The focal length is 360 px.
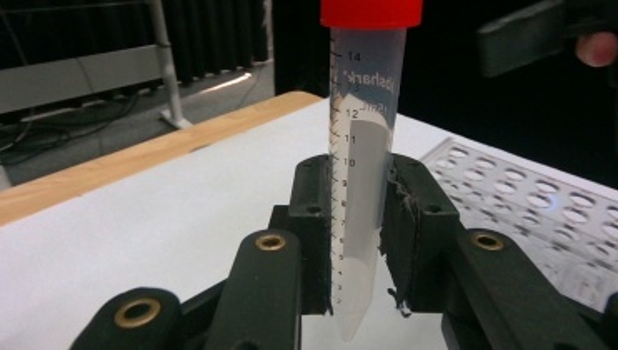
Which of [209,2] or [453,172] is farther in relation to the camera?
[209,2]

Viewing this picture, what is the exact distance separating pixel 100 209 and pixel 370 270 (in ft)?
1.053

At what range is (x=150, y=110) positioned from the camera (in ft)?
6.491

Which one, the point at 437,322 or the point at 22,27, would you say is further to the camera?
the point at 22,27

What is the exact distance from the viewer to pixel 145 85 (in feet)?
7.022

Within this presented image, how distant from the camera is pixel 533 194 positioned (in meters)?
0.261

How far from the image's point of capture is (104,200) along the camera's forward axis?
355 mm

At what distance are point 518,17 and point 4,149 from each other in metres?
2.004

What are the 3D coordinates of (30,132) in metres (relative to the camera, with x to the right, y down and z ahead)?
(-1.302, -0.199, 1.734)

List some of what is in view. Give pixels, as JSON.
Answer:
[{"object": "clear graduated tube", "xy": [363, 139]}, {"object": "clear rack", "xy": [545, 197]}]

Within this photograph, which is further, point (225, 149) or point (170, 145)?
point (170, 145)

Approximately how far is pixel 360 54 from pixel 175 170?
1.198 feet

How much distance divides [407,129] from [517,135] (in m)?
0.478

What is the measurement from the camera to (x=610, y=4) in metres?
0.150

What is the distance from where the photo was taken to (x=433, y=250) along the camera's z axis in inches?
2.83

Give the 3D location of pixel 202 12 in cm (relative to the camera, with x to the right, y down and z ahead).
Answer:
(-62.9, -96.2, 215.7)

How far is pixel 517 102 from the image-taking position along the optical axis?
31.52 inches

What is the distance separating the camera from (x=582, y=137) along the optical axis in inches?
28.11
